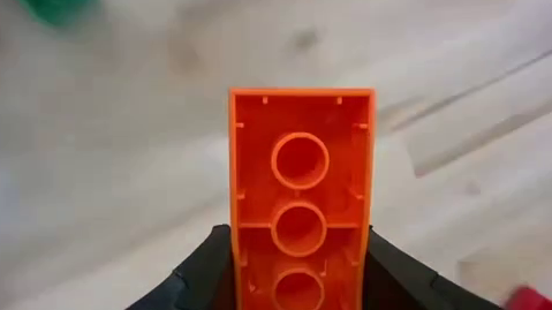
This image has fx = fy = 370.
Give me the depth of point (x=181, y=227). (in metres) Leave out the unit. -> 0.252
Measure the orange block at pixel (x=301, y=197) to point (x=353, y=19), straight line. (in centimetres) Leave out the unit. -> 19.4
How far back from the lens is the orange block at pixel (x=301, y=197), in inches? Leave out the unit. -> 3.4
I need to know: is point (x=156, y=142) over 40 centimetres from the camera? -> no
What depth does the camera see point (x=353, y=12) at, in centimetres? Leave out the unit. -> 24.7
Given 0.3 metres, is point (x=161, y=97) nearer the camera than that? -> yes
